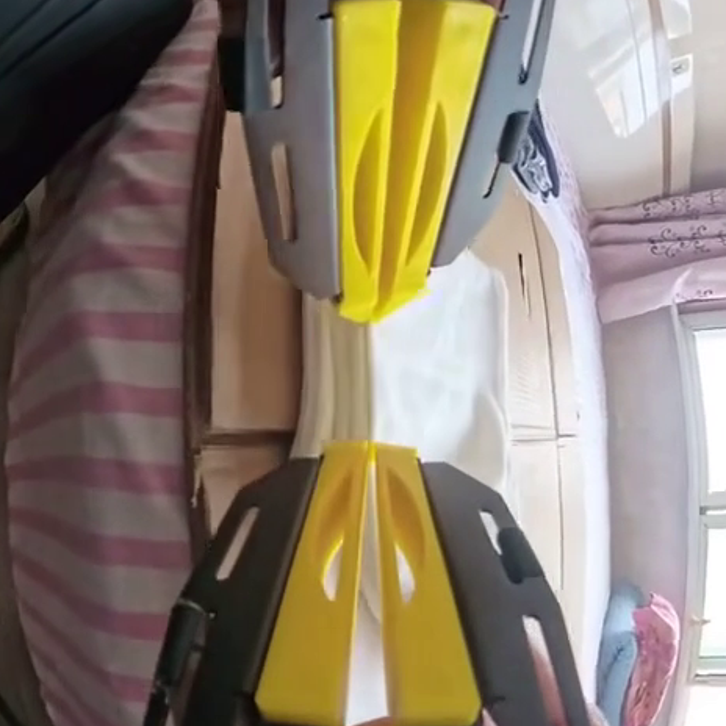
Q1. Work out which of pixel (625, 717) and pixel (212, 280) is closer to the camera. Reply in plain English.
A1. Pixel (212, 280) is closest.

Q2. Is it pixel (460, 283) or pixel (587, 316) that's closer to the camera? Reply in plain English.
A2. I'd say pixel (460, 283).

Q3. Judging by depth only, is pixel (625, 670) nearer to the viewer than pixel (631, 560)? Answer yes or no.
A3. Yes

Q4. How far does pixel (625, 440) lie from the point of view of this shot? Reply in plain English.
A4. Approximately 2.86 metres.

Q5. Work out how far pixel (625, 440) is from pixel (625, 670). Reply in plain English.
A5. Looks like 1.62 metres.

